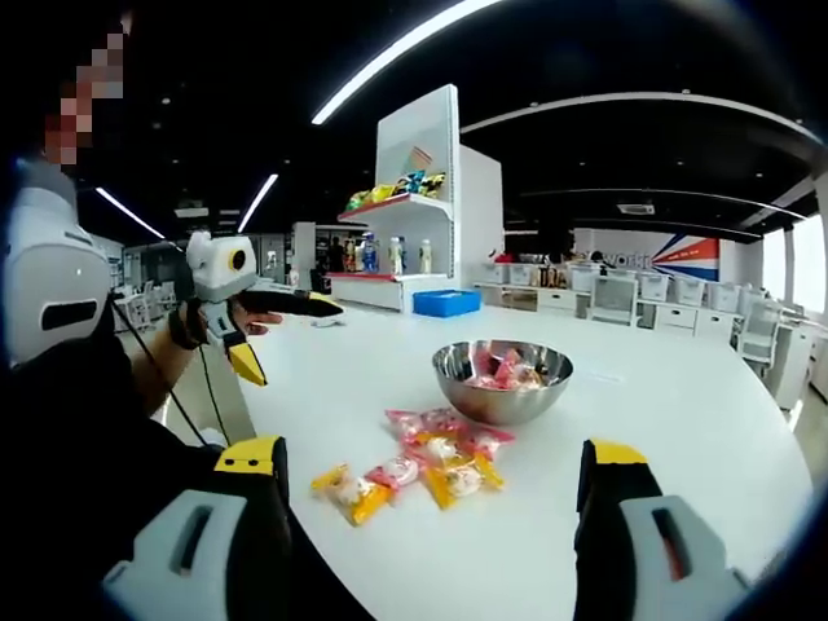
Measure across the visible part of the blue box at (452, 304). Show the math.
Real size ≈ 31.3 cm
Edge pixels: (413, 304), (480, 304)
Size in pixels = 480 - 413 = 67 px
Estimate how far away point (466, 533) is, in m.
0.177
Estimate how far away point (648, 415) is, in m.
0.306
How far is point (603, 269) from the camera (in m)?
2.033
